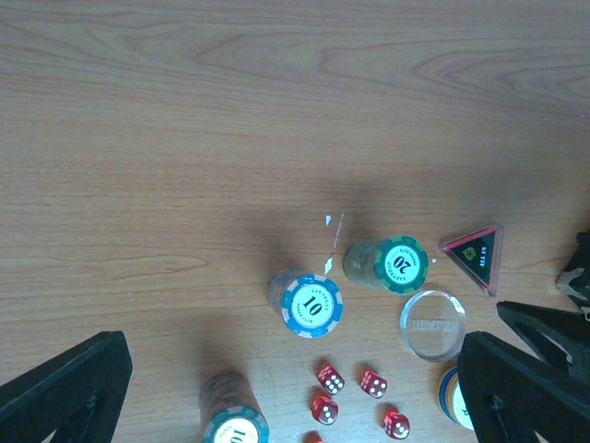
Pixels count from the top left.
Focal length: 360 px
The point at (489, 66) is at a depth of 36cm.
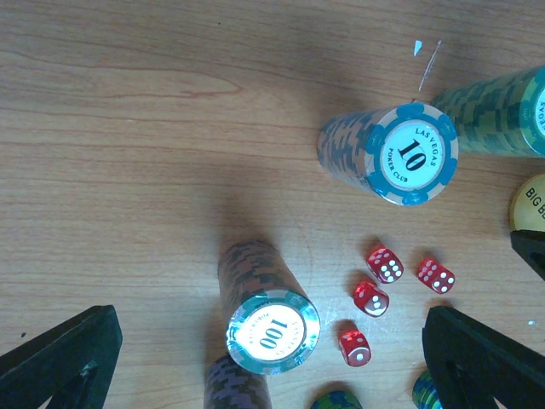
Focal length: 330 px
The point at (82, 233) is at a depth of 18cm.
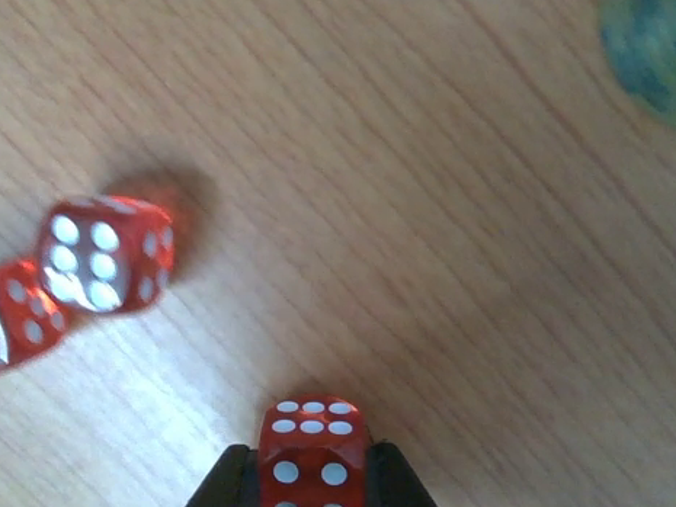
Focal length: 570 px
The point at (338, 452) is at a depth of 8cm.
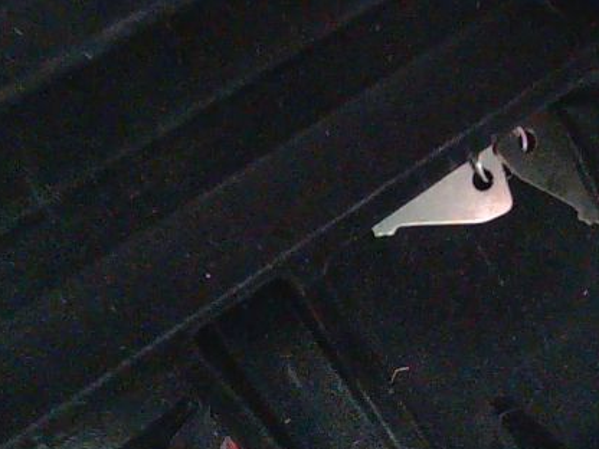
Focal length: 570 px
The point at (141, 302) is at a depth of 10cm.
